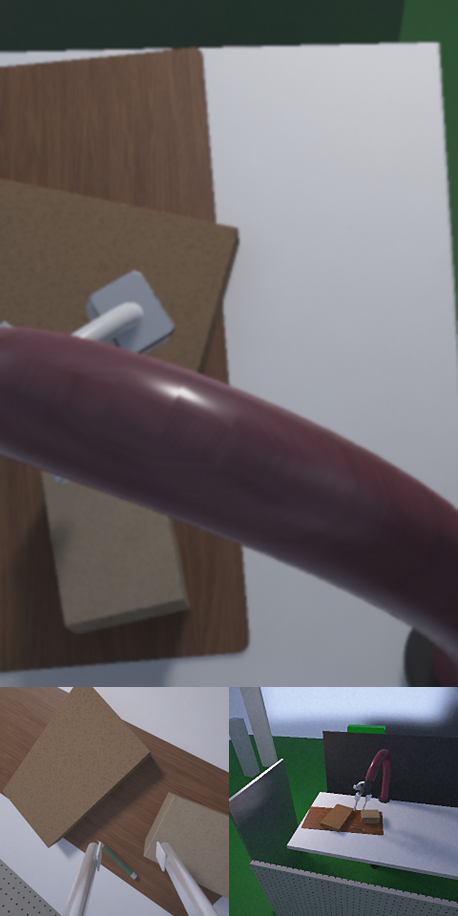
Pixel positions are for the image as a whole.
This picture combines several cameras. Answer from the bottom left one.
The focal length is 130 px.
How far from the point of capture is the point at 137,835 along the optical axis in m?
0.214

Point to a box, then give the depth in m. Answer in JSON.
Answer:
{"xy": [74, 764], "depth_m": 0.191}

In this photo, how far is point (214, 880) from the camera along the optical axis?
146mm

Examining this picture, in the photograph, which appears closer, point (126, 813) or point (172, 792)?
point (172, 792)

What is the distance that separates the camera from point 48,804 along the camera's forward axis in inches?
8.47

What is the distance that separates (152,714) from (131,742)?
5.8 centimetres

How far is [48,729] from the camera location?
193 mm

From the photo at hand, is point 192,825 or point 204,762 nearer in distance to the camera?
point 192,825

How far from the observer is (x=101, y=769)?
0.181 m

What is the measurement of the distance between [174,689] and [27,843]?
37.8 cm

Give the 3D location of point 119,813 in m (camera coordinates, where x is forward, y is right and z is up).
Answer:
(0.216, 0.008, -0.019)

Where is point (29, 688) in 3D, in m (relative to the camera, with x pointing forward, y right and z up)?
(0.223, -0.145, 0.193)

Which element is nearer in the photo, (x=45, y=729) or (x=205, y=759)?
(x=205, y=759)

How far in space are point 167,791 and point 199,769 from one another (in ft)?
0.160

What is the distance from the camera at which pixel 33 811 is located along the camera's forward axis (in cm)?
22.7

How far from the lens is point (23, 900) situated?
18.07 inches

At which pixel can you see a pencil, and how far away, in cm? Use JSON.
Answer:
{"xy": [118, 860], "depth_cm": 22.1}

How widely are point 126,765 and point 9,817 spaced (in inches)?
11.29
